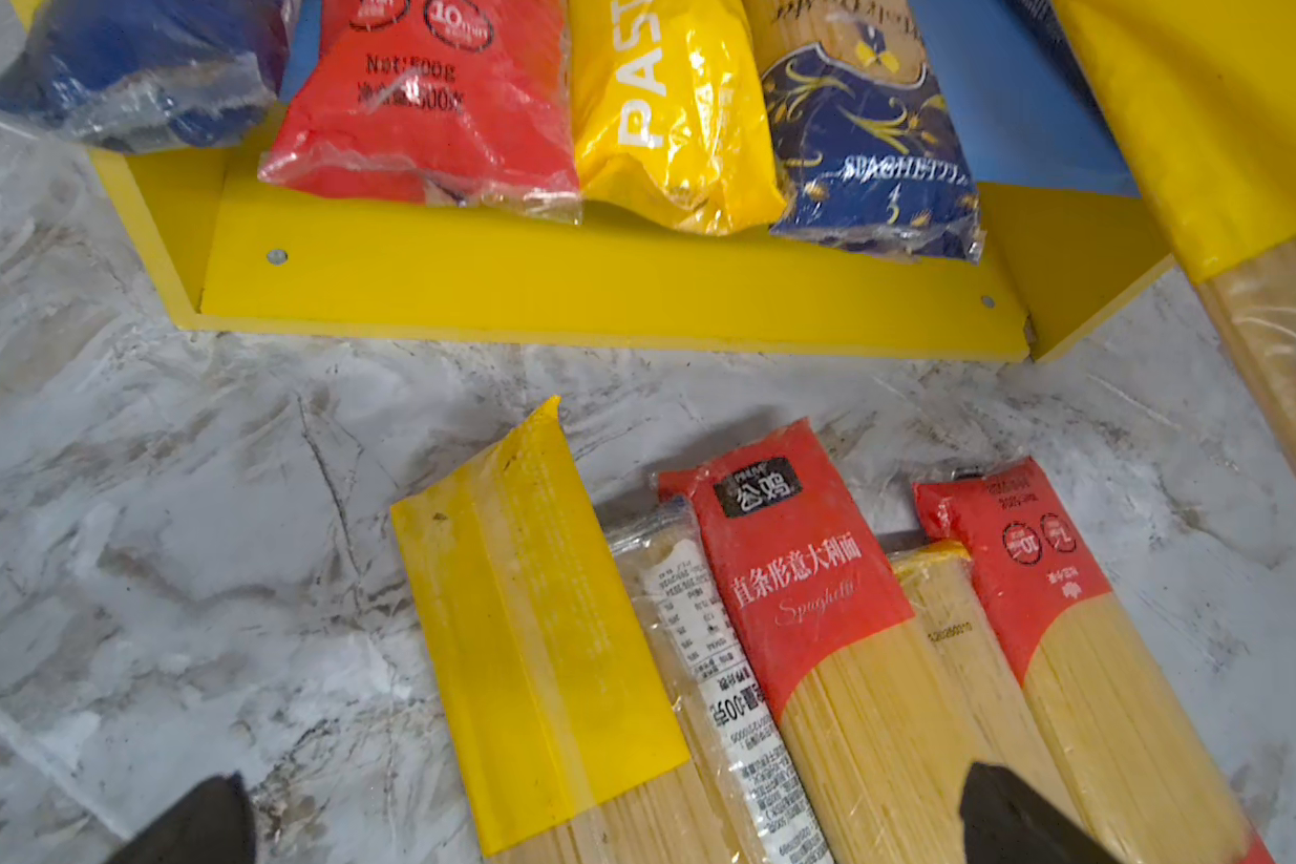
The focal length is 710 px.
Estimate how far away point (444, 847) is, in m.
0.27
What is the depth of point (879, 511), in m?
0.38
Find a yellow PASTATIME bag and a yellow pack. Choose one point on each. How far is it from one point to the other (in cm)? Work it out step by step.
Yellow PASTATIME bag: at (567, 732), depth ≈ 26.5 cm
Yellow pack: at (664, 80), depth ≈ 22.1 cm
Difference across the image ≈ 21.1 cm
Depth difference = 26.5 − 22.1 = 4.4 cm
Total distance = √(difference across the image² + depth difference²) = √(21.1² + 4.4²) = 21.6 cm
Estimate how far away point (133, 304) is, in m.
0.34
